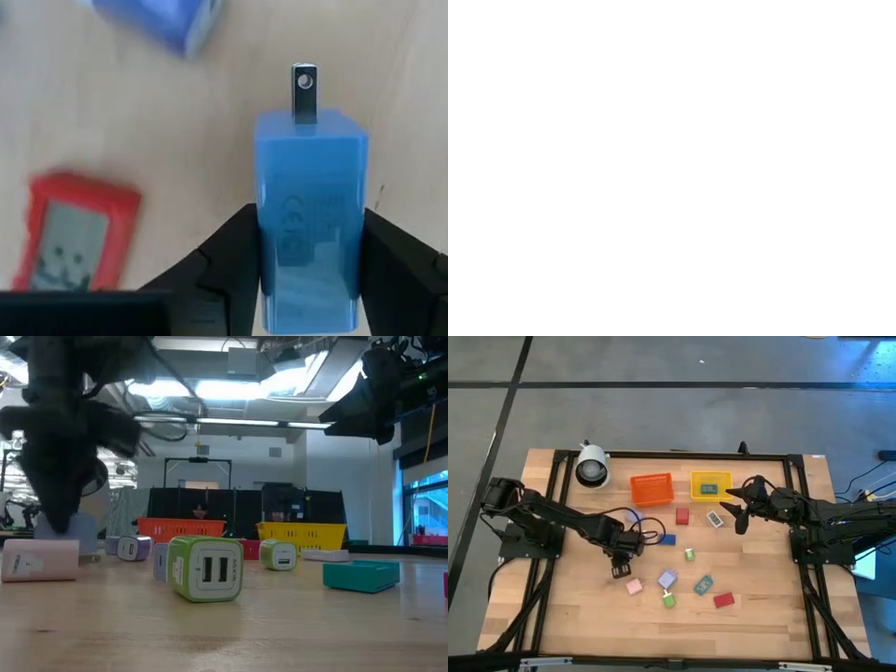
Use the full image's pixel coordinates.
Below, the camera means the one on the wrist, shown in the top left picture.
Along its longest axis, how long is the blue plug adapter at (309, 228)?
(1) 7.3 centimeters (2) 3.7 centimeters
1
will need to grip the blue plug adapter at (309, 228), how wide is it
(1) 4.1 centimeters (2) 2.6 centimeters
2
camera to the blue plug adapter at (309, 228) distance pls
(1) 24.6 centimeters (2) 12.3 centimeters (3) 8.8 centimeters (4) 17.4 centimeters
3
